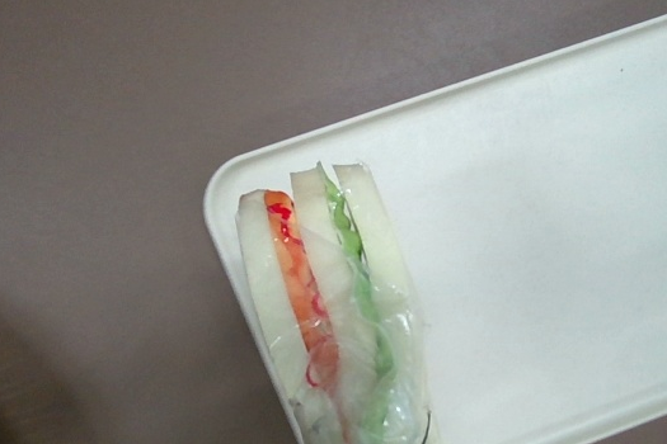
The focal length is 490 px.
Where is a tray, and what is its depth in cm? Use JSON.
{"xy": [587, 195], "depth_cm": 33.7}
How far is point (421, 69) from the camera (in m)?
0.311
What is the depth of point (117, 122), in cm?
29.7
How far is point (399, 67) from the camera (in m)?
0.310
